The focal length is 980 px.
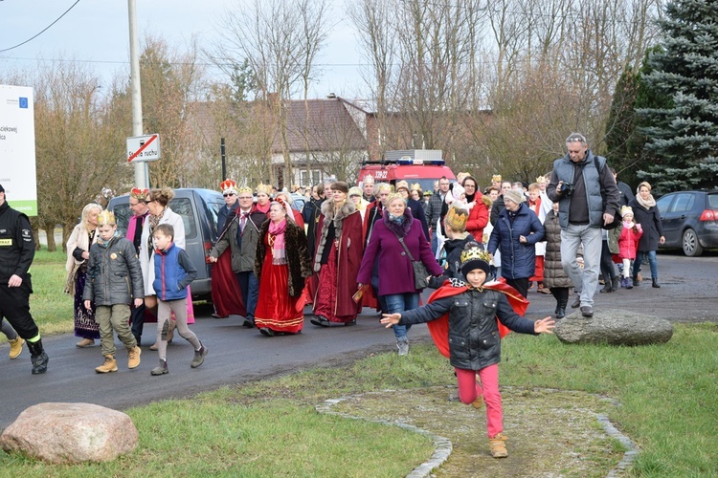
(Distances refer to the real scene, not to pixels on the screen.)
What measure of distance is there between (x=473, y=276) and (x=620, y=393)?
2194 mm

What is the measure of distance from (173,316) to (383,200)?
130 inches

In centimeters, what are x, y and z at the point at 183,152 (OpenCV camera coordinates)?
(-684, -337, 3800)

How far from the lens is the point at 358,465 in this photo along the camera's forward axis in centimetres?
601

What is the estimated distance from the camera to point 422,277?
410 inches

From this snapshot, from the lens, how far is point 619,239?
1741 cm

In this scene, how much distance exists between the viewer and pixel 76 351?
11523 mm

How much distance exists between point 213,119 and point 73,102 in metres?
10.6

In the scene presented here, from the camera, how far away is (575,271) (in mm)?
10453

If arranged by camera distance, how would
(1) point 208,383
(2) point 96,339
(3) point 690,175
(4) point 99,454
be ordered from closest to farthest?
(4) point 99,454, (1) point 208,383, (2) point 96,339, (3) point 690,175

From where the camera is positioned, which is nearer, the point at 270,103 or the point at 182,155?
the point at 182,155

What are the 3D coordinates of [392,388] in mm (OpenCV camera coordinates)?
(302, 1331, 8664)

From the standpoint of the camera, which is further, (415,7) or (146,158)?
(415,7)

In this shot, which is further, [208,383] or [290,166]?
[290,166]

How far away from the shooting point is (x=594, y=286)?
10.4m

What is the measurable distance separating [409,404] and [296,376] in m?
1.64

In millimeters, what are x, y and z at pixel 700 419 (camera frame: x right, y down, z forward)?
(2489, 1316, 7113)

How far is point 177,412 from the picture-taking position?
24.1ft

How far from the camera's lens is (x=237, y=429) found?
22.2 feet

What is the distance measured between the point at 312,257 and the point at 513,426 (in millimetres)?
7923

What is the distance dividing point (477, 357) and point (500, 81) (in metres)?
36.2

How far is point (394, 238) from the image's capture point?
10.4 m

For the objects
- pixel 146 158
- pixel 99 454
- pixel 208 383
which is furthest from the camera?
pixel 146 158
